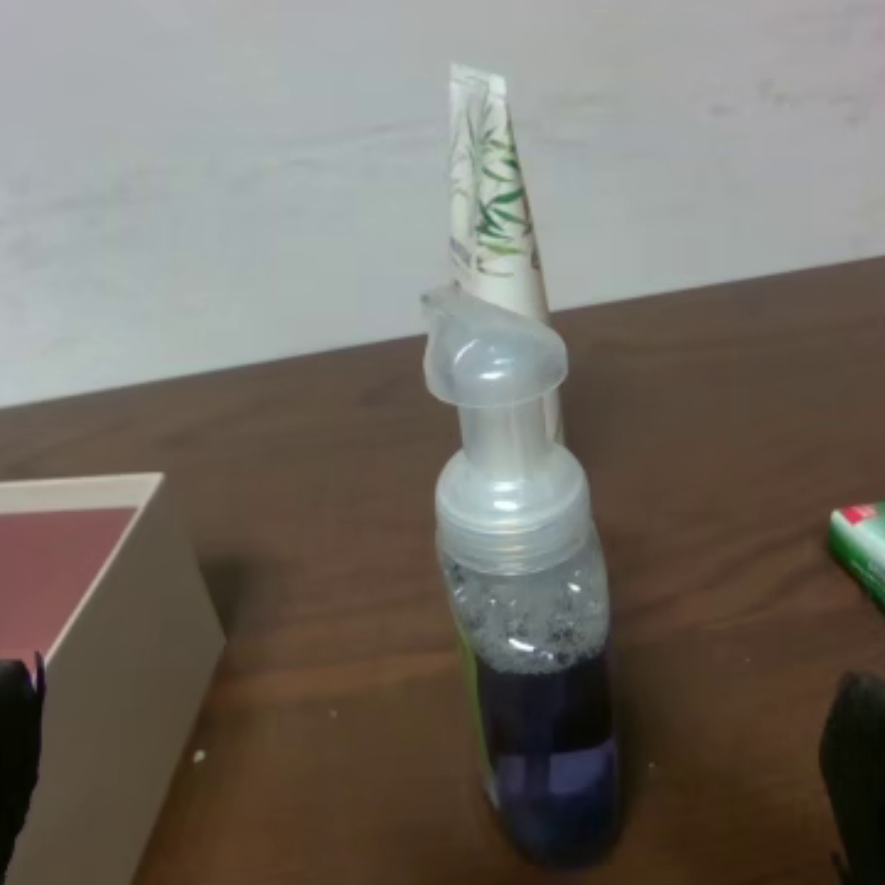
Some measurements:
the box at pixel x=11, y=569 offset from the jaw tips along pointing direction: 22.5cm
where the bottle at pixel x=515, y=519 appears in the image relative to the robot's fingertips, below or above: above
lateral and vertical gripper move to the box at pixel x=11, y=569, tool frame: 18.8cm to the left; 12.9cm down
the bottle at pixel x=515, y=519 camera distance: 19.3cm
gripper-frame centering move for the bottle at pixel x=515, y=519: 2.0cm to the right; 2.7cm down
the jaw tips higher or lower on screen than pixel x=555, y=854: higher
